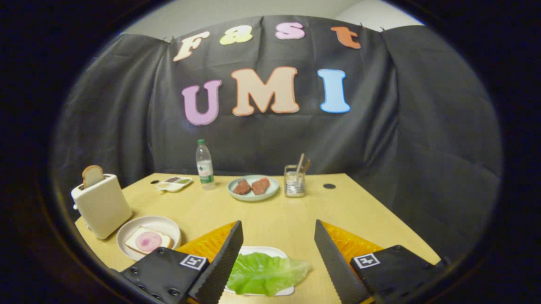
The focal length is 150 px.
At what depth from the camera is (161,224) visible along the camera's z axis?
0.308 meters

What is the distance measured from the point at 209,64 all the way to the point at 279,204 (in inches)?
40.76

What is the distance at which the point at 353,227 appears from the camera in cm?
32.0

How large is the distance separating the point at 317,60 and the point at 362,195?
34.16 inches

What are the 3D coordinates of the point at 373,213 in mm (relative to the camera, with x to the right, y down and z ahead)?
(325, 217, 368)

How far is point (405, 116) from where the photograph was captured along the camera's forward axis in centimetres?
65.1

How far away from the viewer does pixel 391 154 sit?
74.7 cm

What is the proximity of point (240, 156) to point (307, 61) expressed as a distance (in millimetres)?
775

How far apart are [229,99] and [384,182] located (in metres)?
1.135

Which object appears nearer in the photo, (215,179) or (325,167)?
(215,179)

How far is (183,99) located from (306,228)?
1.082 metres

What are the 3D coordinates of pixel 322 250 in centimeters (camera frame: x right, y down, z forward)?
(4.3, 9.8, 10.1)

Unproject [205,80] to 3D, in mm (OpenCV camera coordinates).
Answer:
(-427, -536, 833)

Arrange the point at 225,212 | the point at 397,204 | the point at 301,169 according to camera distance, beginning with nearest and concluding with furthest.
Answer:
the point at 225,212 < the point at 301,169 < the point at 397,204

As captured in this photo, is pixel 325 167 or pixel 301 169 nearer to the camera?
pixel 301 169

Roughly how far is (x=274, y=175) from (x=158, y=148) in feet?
2.866

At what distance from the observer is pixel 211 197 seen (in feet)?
1.840

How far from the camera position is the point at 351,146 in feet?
2.571

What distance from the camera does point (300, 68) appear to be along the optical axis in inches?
29.84

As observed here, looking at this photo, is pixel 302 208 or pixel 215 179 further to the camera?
pixel 215 179

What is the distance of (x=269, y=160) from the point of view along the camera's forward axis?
884 millimetres

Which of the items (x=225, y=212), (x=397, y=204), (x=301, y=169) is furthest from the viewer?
(x=397, y=204)

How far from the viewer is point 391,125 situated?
0.732 metres
